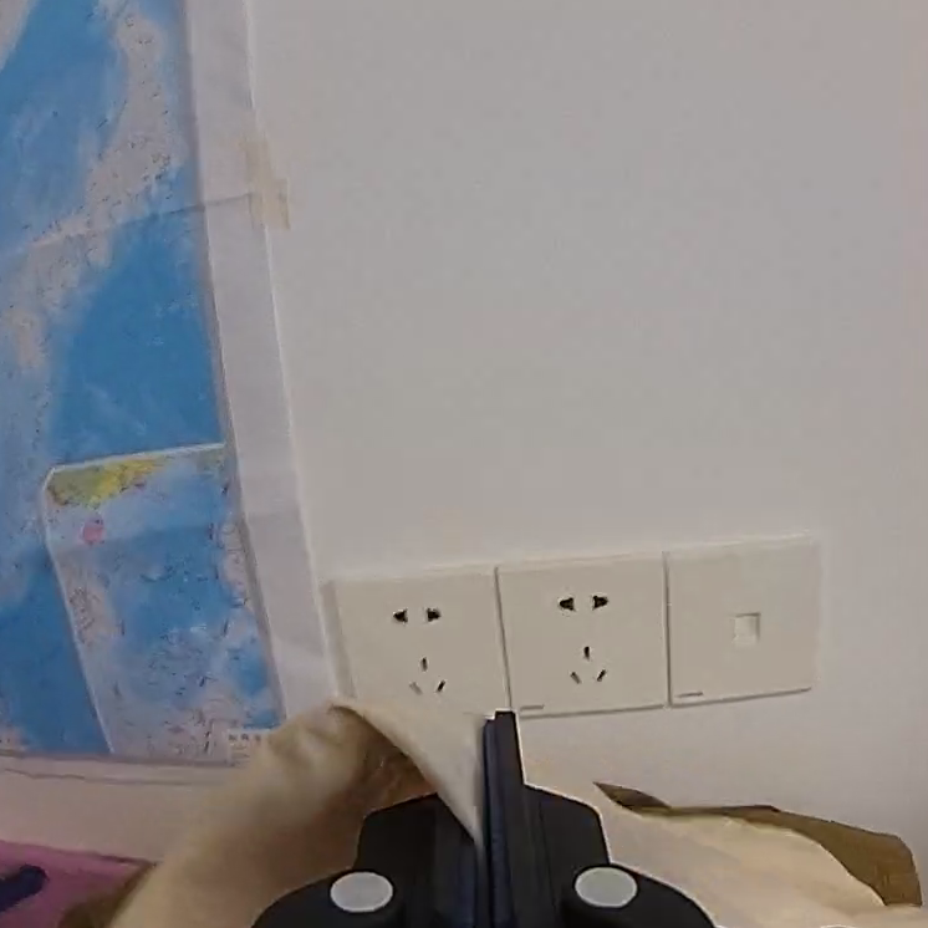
What is the longest measurement of one of the wall sockets?
A) 25.5 cm
B) 53.3 cm
=> A
